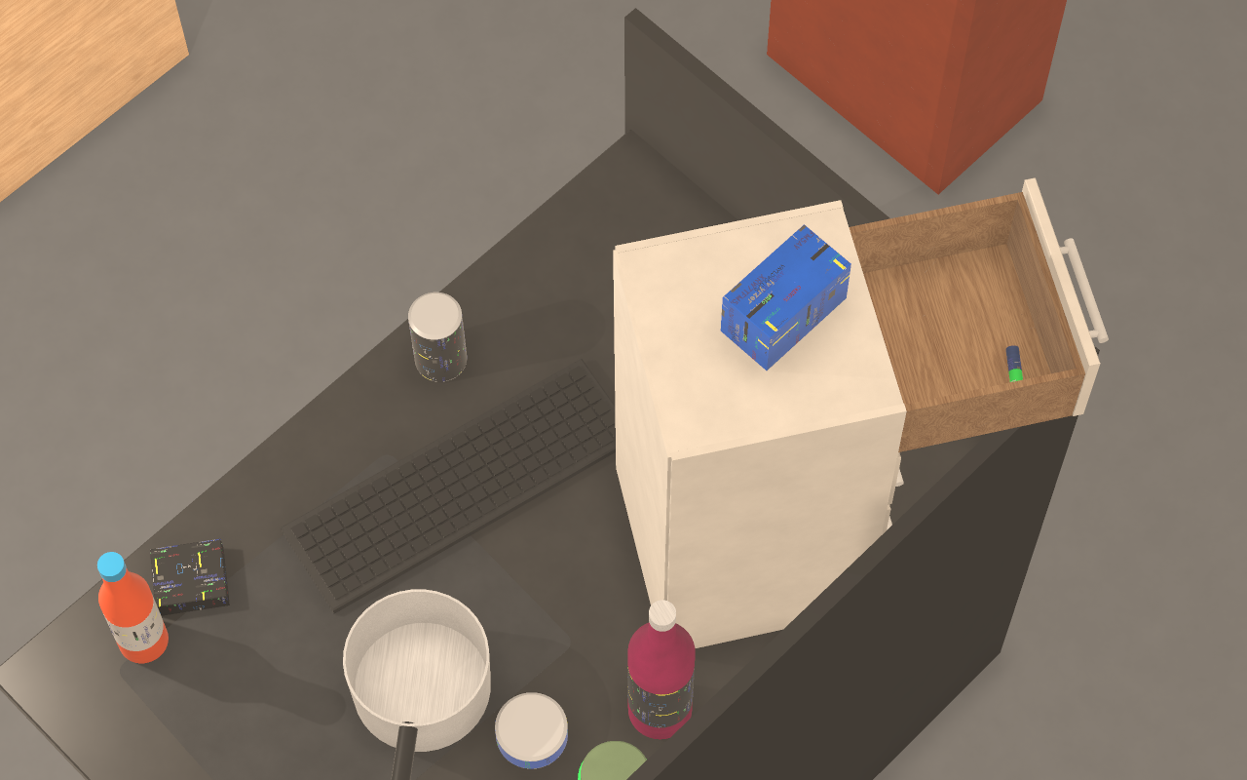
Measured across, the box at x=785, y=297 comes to 0.3ft.
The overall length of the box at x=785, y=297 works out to 0.5ft.
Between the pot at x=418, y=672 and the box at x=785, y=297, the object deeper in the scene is the pot.
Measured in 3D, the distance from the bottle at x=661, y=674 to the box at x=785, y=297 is 1.6ft.
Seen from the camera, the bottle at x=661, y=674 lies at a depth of 10.0ft.
